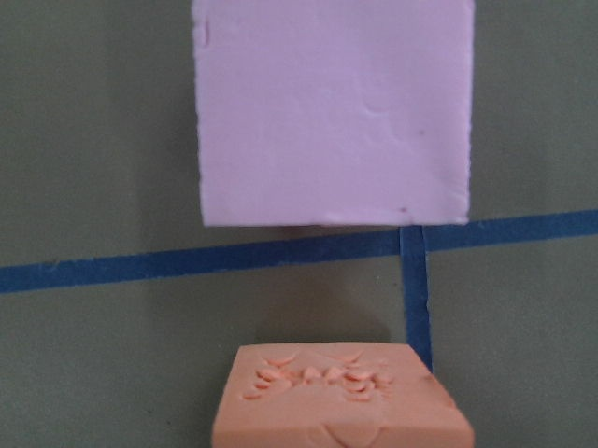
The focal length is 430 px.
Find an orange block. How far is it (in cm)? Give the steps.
Pixel: (342, 401)
Edges: (222, 395), (449, 395)
Apparent size = 449 − 222 = 227 px
True size ≈ 6.1 cm
Distance from the camera = focal length × true size ÷ apparent size = 430 × 6.1 ÷ 227 = 11.6 cm
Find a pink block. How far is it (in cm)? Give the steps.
Pixel: (333, 112)
Edges: (198, 112), (470, 112)
Apparent size = 470 − 198 = 272 px
True size ≈ 6.2 cm
Distance from the camera = focal length × true size ÷ apparent size = 430 × 6.2 ÷ 272 = 9.8 cm
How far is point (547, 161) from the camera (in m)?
0.162
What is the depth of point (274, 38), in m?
0.096
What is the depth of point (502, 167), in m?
0.162
